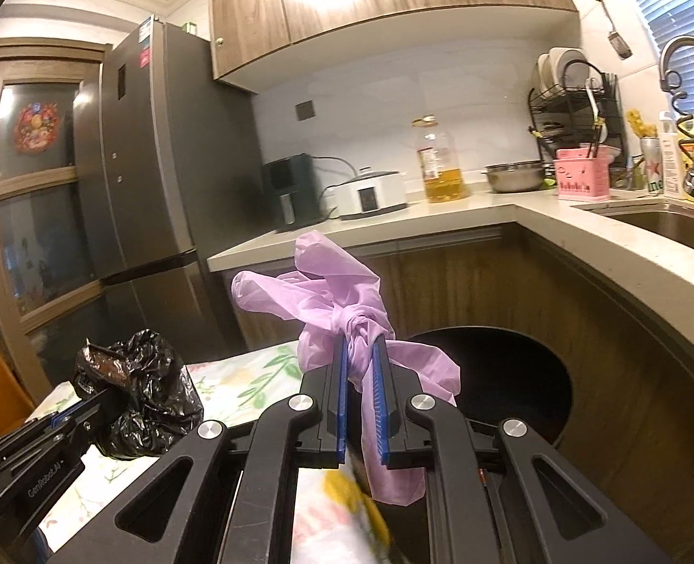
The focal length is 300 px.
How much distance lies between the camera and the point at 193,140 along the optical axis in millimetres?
898

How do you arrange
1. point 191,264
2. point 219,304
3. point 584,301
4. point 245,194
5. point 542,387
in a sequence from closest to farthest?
1. point 542,387
2. point 584,301
3. point 191,264
4. point 219,304
5. point 245,194

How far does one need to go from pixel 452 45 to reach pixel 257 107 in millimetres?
1016

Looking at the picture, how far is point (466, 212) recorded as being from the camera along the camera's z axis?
0.716m

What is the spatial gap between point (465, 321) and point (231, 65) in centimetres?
131.1

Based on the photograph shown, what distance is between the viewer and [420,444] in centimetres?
6.8

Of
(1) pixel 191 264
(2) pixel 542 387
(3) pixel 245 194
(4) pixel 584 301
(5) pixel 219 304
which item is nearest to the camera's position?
(2) pixel 542 387

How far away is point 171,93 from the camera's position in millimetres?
762

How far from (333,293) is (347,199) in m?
0.951

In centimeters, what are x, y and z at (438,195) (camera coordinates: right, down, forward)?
(34.2, -32.3, 104.7)

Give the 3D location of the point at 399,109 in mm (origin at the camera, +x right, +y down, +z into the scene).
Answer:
(229, -772, 1160)

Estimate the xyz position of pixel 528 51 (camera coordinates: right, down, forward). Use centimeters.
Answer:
(84.7, -108.6, 88.0)

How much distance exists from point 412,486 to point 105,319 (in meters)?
1.608

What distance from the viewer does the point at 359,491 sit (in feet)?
0.892

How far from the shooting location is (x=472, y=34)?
34.74 inches

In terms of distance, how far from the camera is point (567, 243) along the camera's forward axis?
37.8cm

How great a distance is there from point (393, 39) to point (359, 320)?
1.320m

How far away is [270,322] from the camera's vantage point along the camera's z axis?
3.305 feet

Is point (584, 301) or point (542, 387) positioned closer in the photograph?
point (542, 387)

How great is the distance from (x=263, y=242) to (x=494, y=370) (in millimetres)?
854

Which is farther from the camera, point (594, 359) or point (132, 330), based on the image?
point (132, 330)

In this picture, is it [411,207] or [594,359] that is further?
[411,207]

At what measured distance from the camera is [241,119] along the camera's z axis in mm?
1193
